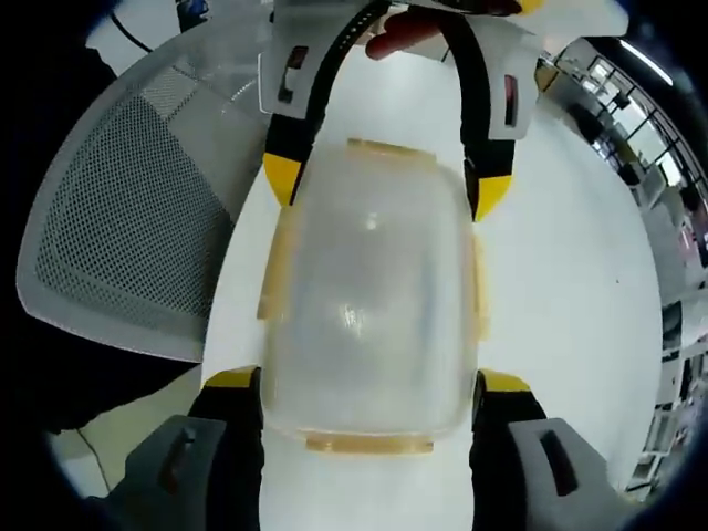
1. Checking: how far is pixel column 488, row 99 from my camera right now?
Roughly 6.9 centimeters.
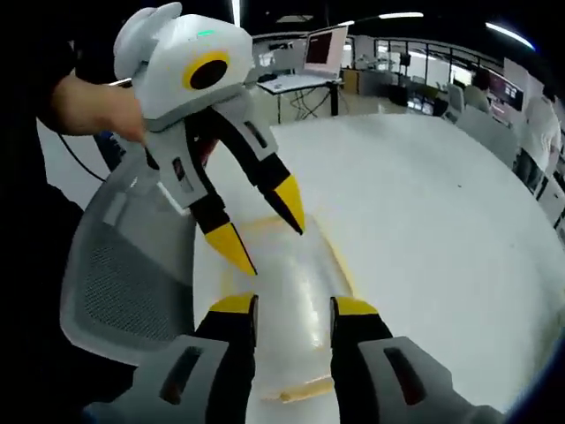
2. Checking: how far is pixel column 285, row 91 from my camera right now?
Roughly 52.6 centimeters.
